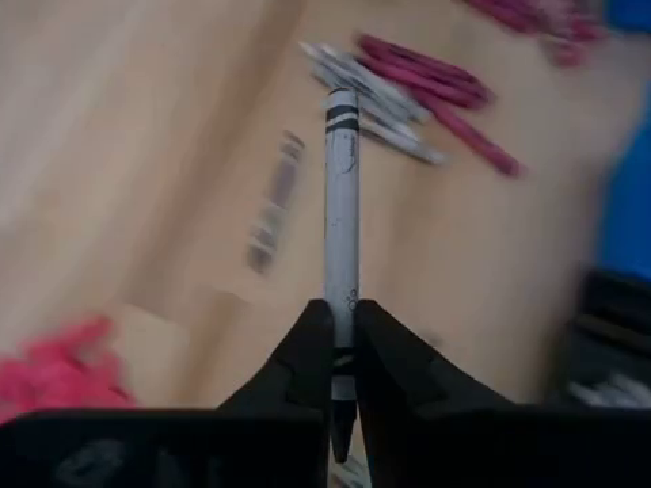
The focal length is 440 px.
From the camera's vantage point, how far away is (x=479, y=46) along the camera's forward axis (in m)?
0.32

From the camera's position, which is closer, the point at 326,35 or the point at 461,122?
the point at 461,122

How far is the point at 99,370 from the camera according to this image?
228 mm

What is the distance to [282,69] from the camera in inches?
12.28

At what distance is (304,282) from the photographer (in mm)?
253

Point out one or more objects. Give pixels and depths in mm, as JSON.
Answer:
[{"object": "silvery-grey crayon", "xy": [338, 204], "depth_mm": 106}]

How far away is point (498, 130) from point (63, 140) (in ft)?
0.96

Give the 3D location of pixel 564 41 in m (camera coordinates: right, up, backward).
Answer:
(0.166, 0.141, -0.313)

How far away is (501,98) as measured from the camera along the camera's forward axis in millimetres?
300

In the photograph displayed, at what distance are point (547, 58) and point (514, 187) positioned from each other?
0.11 m

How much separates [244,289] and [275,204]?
0.06 meters

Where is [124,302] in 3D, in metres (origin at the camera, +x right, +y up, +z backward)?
(-0.118, -0.034, -0.249)

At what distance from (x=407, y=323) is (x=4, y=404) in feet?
0.72

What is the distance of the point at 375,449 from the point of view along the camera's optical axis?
3.17 inches

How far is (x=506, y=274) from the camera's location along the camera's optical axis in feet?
0.83

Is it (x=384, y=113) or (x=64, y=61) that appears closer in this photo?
(x=384, y=113)

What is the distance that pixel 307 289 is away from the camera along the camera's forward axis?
25.1 centimetres

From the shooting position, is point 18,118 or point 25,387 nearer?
point 25,387
